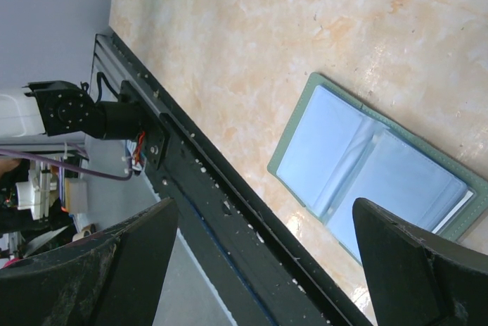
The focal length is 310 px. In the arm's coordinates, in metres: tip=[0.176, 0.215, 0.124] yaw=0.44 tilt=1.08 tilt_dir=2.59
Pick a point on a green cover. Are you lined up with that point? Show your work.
Green cover: pixel (484, 191)
Spot straight below the gripper: (367, 187)
Offset right in the image ~ 0.071 m
Offset up in the image ~ 0.004 m
Image right, in the arm's axes = (cos(yaw), sin(yaw)) = (cos(0.44), sin(0.44)) = (0.905, 0.426)
Image up, in the arm's axes = (-sin(yaw), cos(yaw)) = (-0.426, 0.905)
Move = offset right * image right + offset up * image up = 0.071 * (0.905, 0.426) + 0.004 * (-0.426, 0.905) = (0.063, 0.034) m
Target = tip + move = (0.176, 0.215) + (0.063, 0.034) = (0.239, 0.249) m
Length of the move = sqrt(0.063**2 + 0.034**2) = 0.072 m
Lined up (within 0.02 m)? 0.072 >= 0.02, so no
